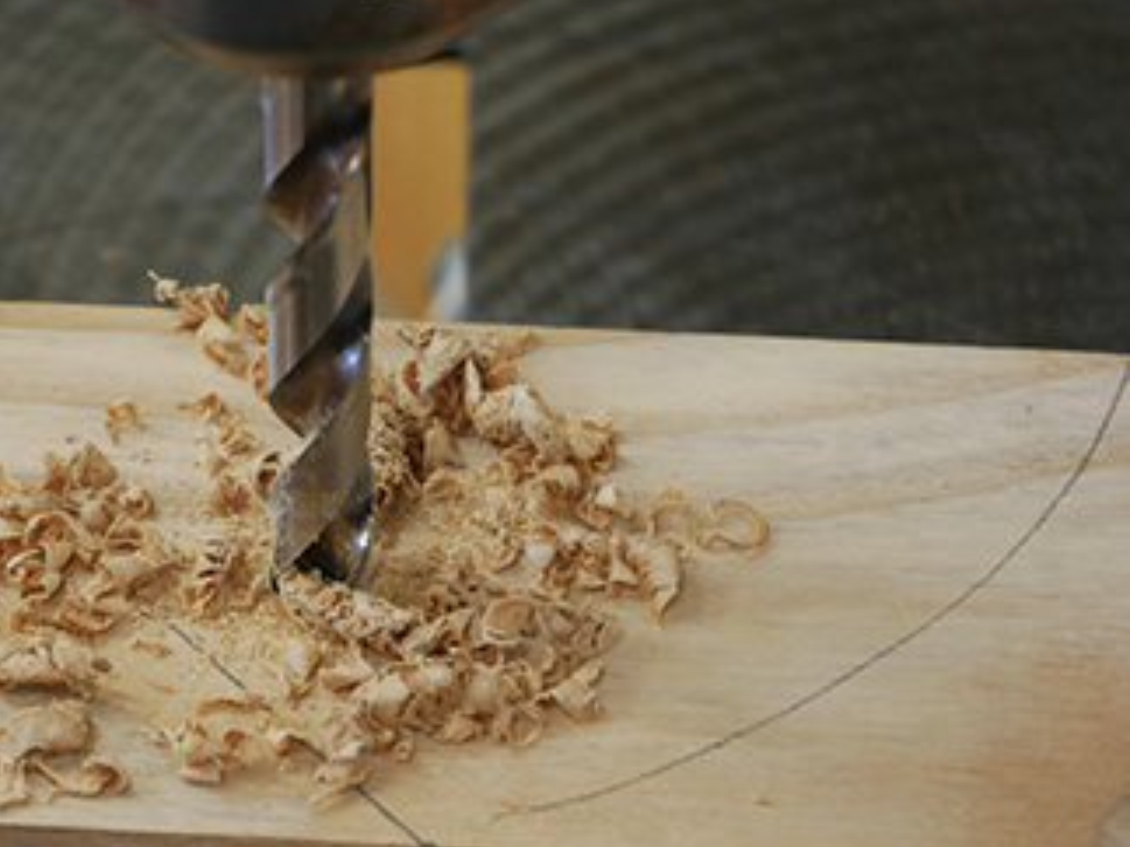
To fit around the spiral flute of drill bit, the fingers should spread 1.2 cm.
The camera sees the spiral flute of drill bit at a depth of 38.9 cm.
